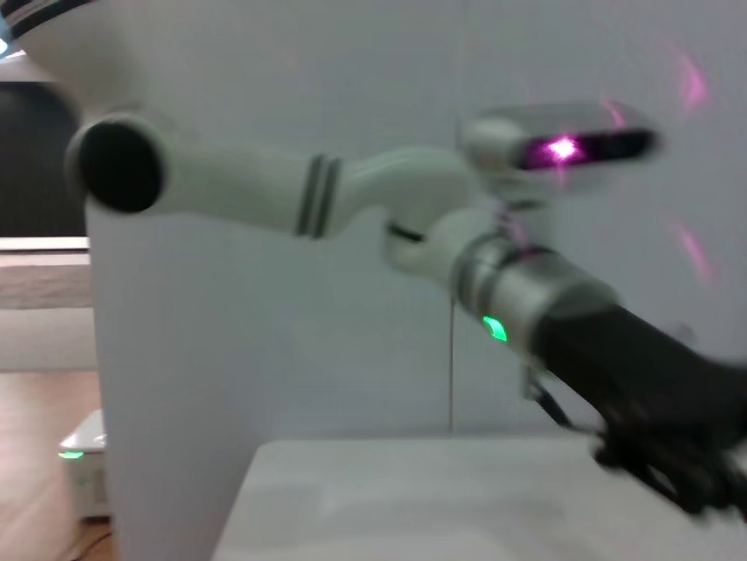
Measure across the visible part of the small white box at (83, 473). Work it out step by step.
Real size ≈ 28.6 cm
Edge pixels: (81, 424), (85, 517)
Apparent size = √((85 - 81)² + (517 - 424)²) = 93 px
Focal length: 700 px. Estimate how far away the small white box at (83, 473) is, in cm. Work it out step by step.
Distance = focal length · real size / apparent size = 700 · 28.6 / 93 = 215.3 cm
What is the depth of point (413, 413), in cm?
80.3
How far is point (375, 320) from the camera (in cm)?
77.6
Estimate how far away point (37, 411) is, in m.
3.103
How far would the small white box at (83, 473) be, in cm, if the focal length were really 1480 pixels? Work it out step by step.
Distance = focal length · real size / apparent size = 1480 · 28.6 / 93 = 455.1 cm
